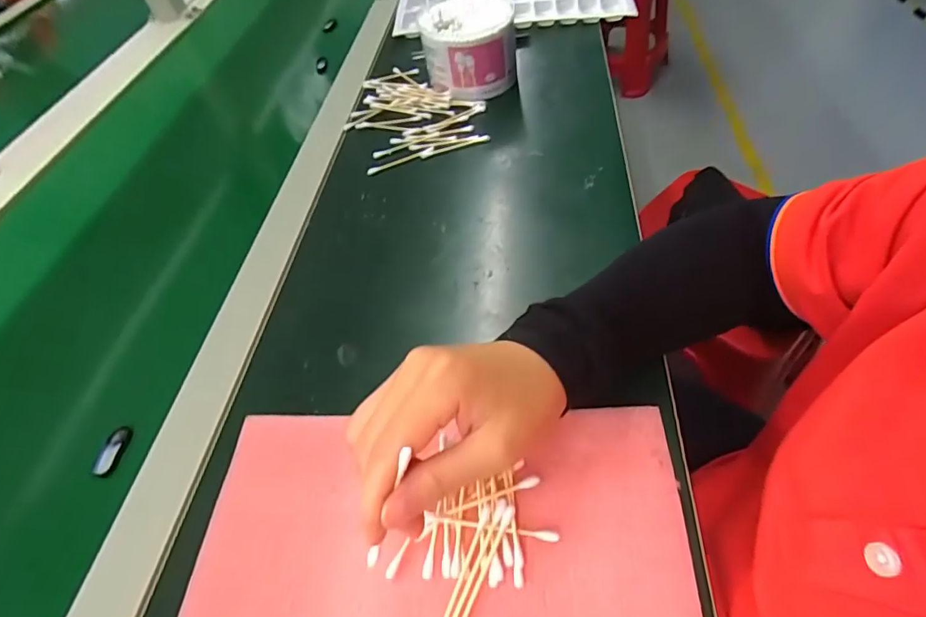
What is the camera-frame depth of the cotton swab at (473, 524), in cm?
26.0
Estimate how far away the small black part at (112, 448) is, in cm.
32.9
